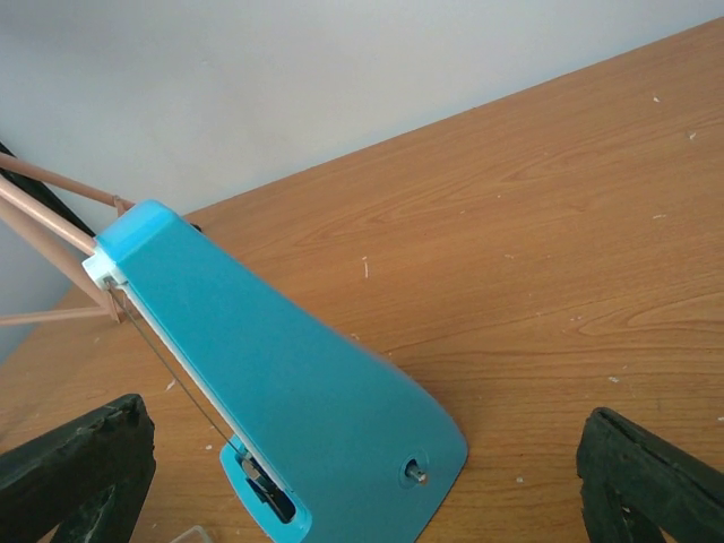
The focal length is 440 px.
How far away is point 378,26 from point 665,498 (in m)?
0.568

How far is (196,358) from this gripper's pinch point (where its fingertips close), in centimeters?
7.9

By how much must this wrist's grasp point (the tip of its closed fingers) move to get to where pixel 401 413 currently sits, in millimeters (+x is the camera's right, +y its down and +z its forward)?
(17, 35, 111)

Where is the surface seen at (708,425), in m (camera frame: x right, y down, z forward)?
(0.162, 0.073, 0.204)

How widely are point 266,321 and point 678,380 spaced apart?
0.210 m

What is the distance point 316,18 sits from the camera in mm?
538

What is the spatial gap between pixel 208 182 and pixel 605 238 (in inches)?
24.28

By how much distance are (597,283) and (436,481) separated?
0.167 meters

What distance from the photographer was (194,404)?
38.6 centimetres

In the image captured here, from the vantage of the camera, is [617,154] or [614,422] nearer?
[614,422]

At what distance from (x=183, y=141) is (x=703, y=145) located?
0.658m

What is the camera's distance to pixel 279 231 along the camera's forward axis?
0.559m

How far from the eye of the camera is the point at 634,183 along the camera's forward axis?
1.117 feet

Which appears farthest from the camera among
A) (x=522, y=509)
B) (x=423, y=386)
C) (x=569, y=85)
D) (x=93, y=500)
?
(x=569, y=85)

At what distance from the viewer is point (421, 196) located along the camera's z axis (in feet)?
1.538

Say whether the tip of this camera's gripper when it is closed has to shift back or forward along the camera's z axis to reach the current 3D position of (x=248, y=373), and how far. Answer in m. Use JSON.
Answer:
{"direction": "forward", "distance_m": 0.064}

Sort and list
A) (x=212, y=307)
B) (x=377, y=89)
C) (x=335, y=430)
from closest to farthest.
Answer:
1. (x=212, y=307)
2. (x=335, y=430)
3. (x=377, y=89)

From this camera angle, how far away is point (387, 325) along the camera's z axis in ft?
1.150

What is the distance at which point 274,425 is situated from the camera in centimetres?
16.8

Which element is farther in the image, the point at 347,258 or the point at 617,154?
the point at 347,258

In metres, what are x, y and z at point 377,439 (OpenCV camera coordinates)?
(0.007, 0.076, 0.198)

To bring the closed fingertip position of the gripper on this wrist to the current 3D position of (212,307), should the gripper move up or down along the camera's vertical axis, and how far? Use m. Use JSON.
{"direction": "up", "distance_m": 0.020}

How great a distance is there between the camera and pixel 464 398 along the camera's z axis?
0.893ft

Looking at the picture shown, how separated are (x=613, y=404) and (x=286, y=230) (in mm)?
412

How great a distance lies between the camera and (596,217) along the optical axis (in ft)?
1.092

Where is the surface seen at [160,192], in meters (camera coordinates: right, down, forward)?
(-0.354, -0.134, 0.774)
